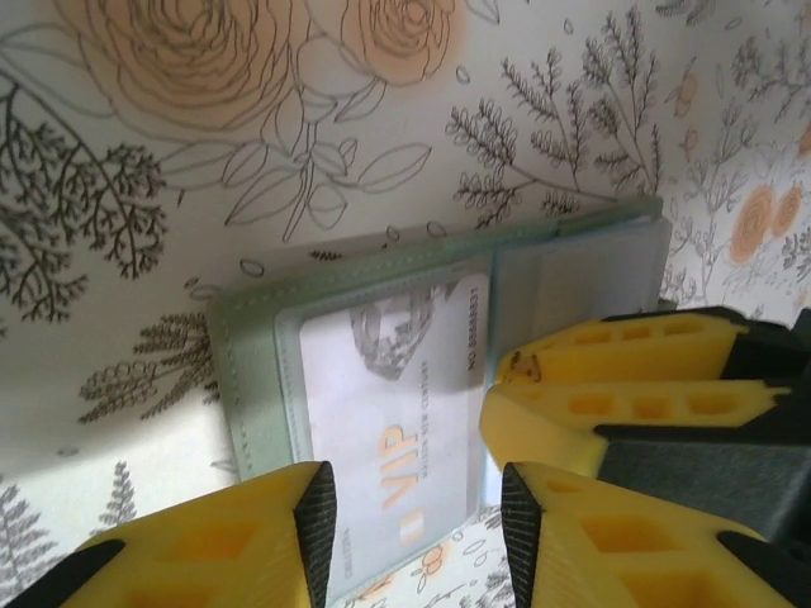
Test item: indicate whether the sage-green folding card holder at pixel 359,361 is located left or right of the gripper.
left
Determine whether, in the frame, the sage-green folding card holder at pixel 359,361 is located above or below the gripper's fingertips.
Above.
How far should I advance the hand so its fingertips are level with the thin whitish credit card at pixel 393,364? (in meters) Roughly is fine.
0.03
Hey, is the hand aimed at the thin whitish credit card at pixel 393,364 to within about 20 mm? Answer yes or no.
Yes.
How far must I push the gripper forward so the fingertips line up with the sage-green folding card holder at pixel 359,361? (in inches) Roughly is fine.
1
